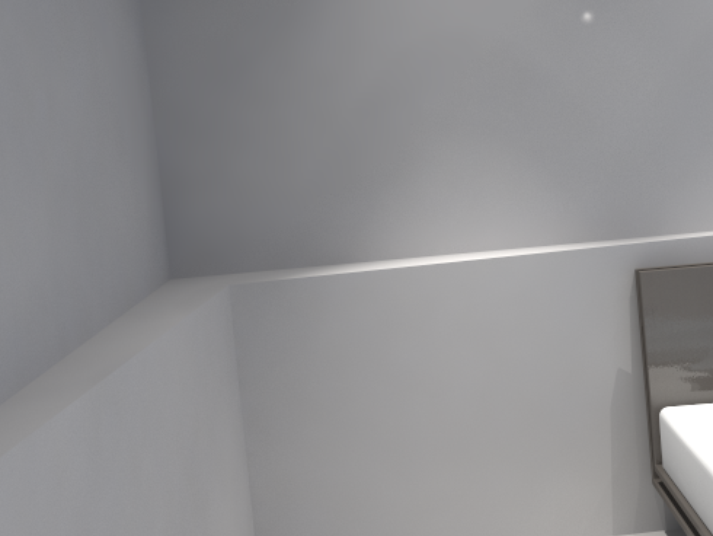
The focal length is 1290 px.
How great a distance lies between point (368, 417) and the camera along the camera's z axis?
3931 millimetres

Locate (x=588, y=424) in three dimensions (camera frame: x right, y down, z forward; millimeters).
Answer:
(710, 478, 3987)

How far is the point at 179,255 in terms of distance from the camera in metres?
4.13

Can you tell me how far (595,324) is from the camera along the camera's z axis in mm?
3957

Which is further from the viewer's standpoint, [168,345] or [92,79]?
[92,79]

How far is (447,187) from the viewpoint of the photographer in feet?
13.4

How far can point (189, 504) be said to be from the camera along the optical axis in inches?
124

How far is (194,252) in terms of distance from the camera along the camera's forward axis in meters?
4.12

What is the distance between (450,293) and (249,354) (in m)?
0.63

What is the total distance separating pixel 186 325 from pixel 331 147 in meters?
1.02

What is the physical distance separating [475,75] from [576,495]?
4.39 feet

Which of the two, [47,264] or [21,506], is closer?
[21,506]

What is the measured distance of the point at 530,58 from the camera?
4.02 m

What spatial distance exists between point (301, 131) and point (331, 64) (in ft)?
0.75

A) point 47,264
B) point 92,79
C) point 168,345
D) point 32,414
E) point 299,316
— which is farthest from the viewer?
point 299,316

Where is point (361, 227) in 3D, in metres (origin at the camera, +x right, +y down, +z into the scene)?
(0.02, -0.13, 4.10)

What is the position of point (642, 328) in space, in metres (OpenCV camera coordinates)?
(0.87, 0.18, 3.94)

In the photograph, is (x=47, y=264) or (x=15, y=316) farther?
(x=47, y=264)

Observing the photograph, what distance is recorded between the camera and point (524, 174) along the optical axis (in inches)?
160

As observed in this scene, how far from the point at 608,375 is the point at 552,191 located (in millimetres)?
595

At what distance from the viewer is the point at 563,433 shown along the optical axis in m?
3.98

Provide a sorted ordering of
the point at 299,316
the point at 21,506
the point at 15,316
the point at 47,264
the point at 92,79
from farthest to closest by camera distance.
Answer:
the point at 299,316 > the point at 92,79 > the point at 47,264 > the point at 15,316 > the point at 21,506

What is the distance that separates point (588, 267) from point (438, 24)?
34.8 inches
